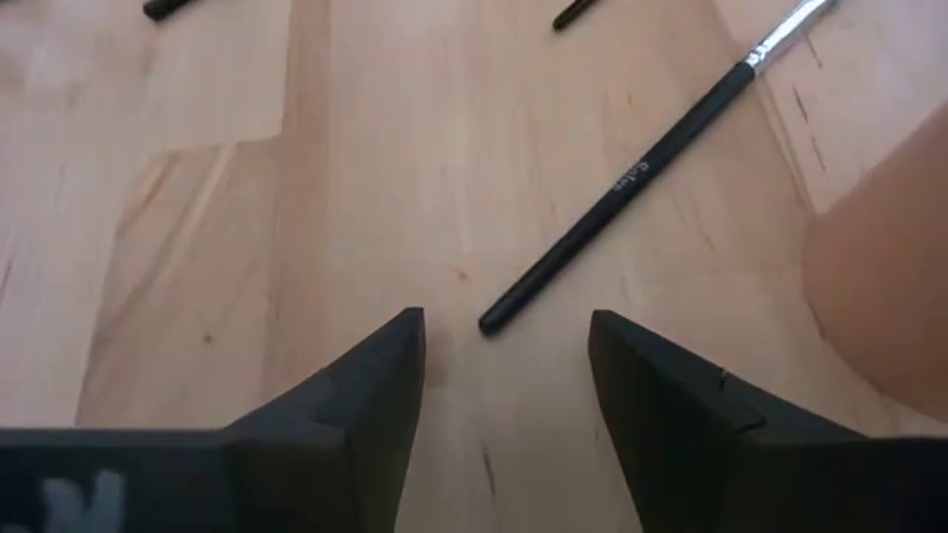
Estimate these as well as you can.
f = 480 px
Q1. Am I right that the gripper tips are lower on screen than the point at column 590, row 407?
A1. no

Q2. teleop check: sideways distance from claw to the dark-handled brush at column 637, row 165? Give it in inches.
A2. right: 1.3

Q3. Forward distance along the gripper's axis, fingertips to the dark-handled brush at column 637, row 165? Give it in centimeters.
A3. 3.4

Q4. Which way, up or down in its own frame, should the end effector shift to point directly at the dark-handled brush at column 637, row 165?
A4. up

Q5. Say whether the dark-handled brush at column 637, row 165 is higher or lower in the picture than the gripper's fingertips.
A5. higher

